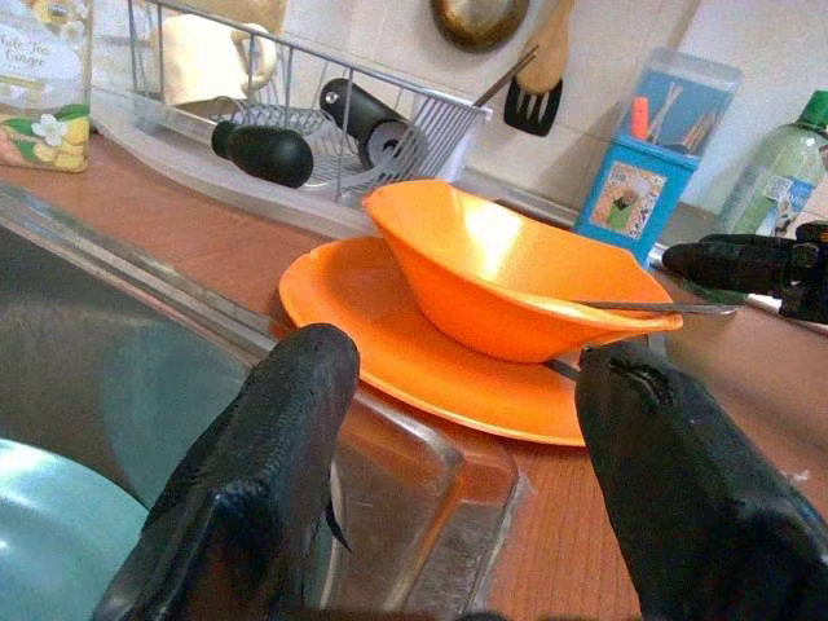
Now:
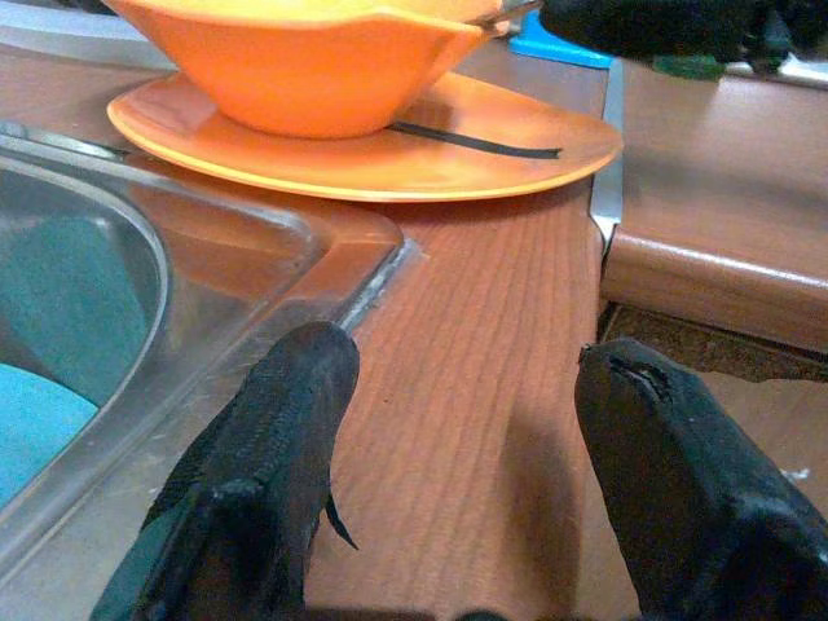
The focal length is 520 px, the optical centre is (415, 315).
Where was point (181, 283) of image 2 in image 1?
[351, 494]
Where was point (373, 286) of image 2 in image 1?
[505, 526]
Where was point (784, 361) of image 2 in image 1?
out of view
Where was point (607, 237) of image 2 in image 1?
hidden
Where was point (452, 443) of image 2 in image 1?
out of view
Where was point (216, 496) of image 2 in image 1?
on the gripper
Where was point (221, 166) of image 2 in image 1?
[380, 377]
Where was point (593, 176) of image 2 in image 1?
hidden
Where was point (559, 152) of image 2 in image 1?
hidden
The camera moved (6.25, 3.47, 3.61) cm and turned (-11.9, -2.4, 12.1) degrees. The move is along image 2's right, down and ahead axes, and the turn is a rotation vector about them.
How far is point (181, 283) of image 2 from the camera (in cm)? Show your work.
In image 1: (351, 494)
Lens distortion: small
Without the rotation = (351, 494) rotated by (11.9, 2.4, -12.1) degrees = (401, 387)
Shift in x = 401 - 181 = 220 px
Pixels from centre = 401 - 415 = -14 px
Depth = (focal length * move right - pixels from centre * move ahead) / shift = (520 * 6.25 - (-14) * 3.61) / 220 = (3250 - (-50.54)) / 220 = 3300.54 / 220 = 15.0 cm
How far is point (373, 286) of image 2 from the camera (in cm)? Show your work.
In image 1: (505, 526)
Lens distortion: small
Without the rotation = (505, 526) rotated by (11.9, 2.4, -12.1) degrees = (551, 386)
Shift in x = 551 - 373 = 178 px
Pixels from centre = 551 - 415 = 136 px
Depth = (focal length * move right - pixels from centre * move ahead) / shift = (520 * 6.25 - 136 * 3.61) / 178 = (3250 - 490.96) / 178 = 2759.04 / 178 = 15.5 cm
